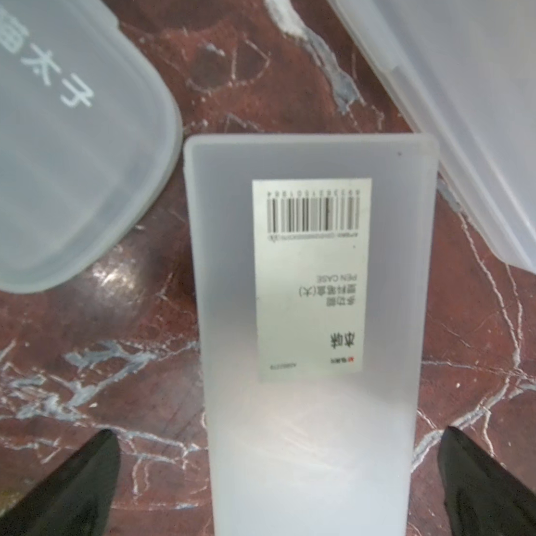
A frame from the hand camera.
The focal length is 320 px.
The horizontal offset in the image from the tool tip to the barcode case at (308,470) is 11 mm right.
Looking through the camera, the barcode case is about 111 mm away.
